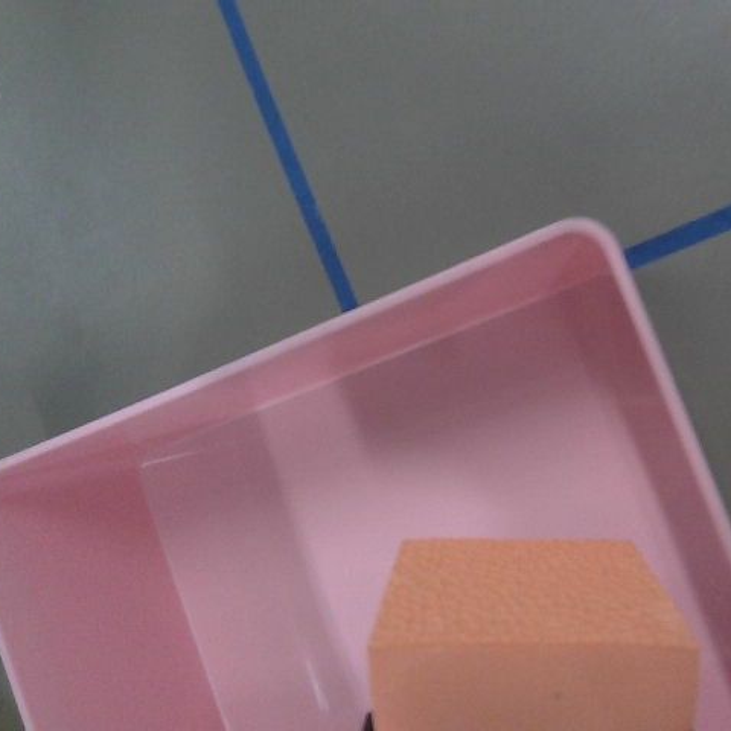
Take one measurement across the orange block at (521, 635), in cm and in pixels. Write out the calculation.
True size ≈ 4.9 cm
Endpoints: (373, 635), (692, 635)
Size in the image = 692 - 373 = 319 px
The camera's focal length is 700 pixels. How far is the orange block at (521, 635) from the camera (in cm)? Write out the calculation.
Depth = focal length × true size / size in the image = 700 × 4.9 / 319 = 10.8 cm
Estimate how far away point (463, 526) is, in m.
0.356
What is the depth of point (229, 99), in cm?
38.5
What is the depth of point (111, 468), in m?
0.389
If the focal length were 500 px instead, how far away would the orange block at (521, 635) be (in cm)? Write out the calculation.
Depth = focal length × true size / size in the image = 500 × 4.9 / 319 = 7.7 cm
